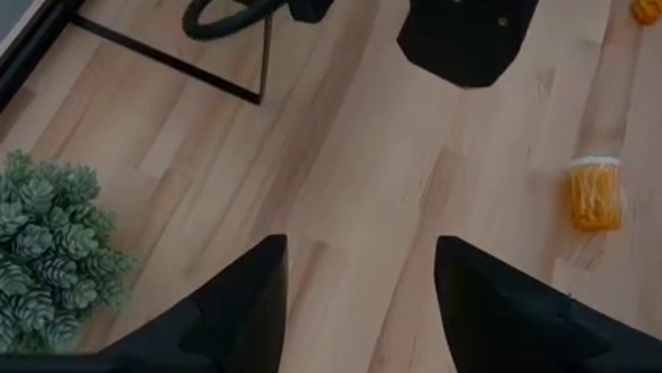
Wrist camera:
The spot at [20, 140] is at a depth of 43.3 centimetres.
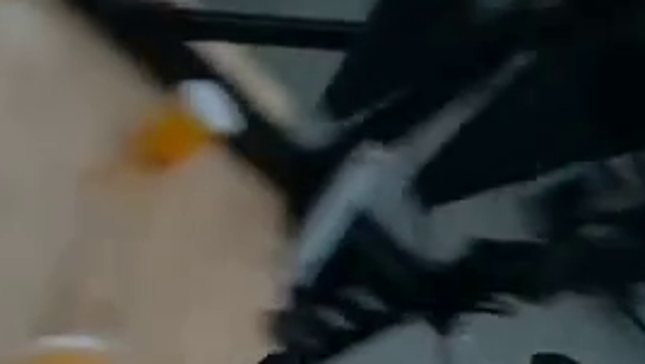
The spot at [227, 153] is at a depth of 73.7 centimetres.
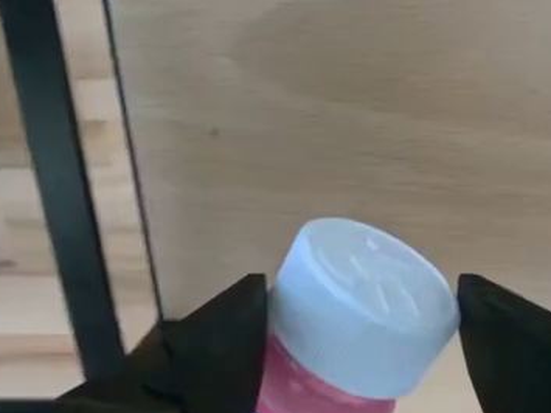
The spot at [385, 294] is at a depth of 9.8 centimetres.
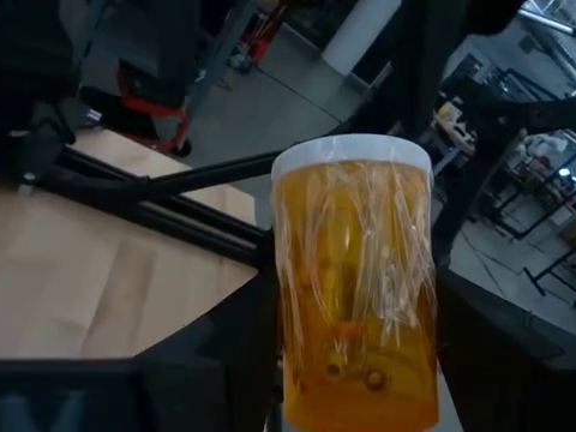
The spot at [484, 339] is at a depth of 7.0 centimetres.
